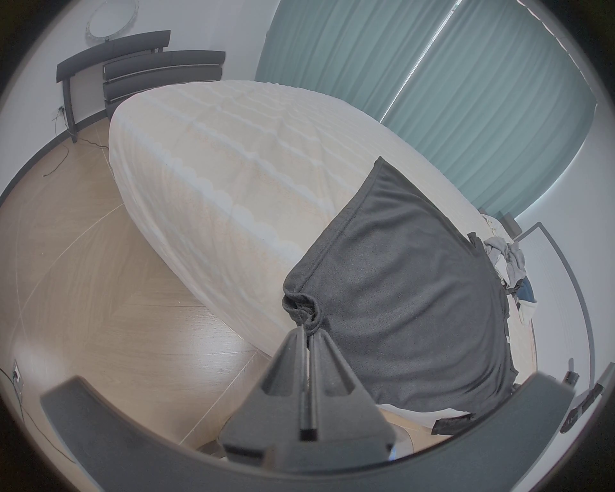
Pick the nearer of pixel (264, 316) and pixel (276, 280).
pixel (276, 280)
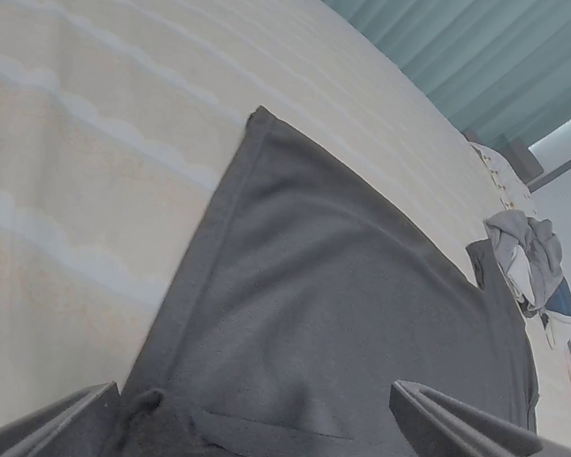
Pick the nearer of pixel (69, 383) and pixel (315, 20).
pixel (69, 383)
